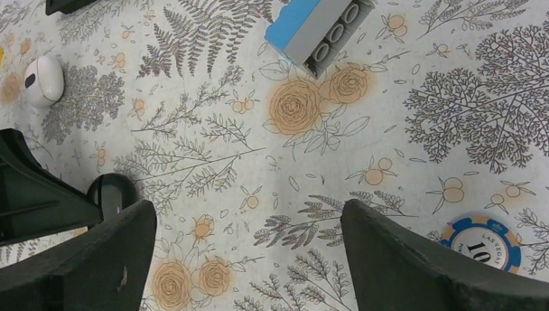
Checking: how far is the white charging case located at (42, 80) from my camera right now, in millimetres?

It's 385 millimetres away.

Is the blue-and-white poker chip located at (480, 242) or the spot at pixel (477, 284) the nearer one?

The spot at pixel (477, 284).

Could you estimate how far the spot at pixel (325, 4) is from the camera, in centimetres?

The camera is 26.0 centimetres from the spot at pixel (325, 4).

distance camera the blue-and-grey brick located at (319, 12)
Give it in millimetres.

Depth: 261 millimetres.

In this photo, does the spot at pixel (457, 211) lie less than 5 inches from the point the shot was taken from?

no

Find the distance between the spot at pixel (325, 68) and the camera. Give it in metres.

That's 0.286 metres.

